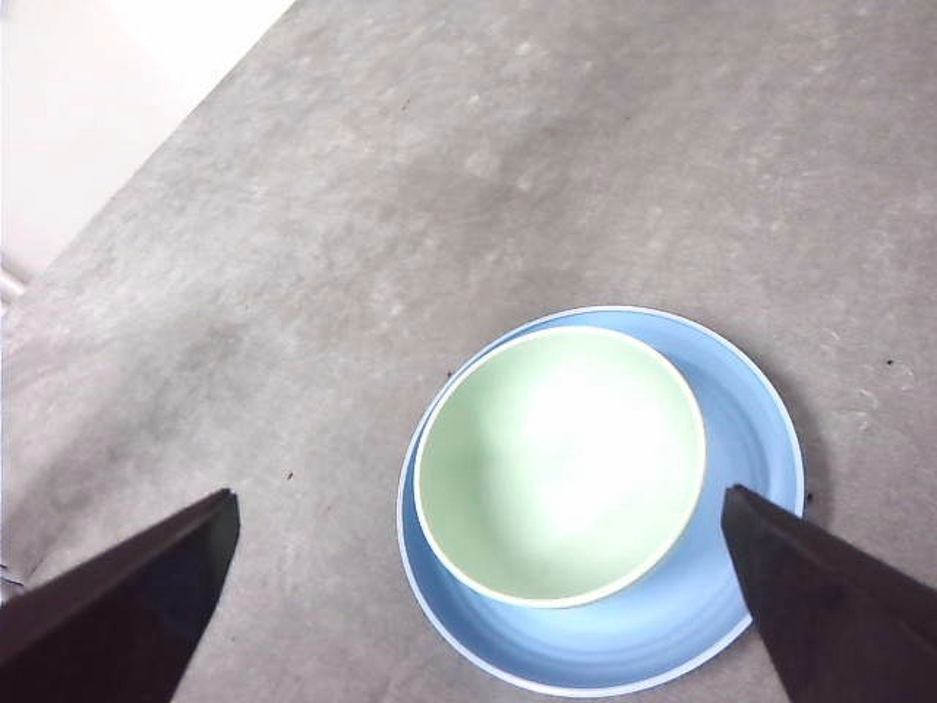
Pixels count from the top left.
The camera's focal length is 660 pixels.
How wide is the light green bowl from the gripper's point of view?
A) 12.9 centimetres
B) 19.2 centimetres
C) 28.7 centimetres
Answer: A) 12.9 centimetres
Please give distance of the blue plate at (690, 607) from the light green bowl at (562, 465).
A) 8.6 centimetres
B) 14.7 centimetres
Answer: A) 8.6 centimetres
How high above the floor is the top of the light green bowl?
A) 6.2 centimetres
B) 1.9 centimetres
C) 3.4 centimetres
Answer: A) 6.2 centimetres
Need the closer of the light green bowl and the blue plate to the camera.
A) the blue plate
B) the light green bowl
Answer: A) the blue plate
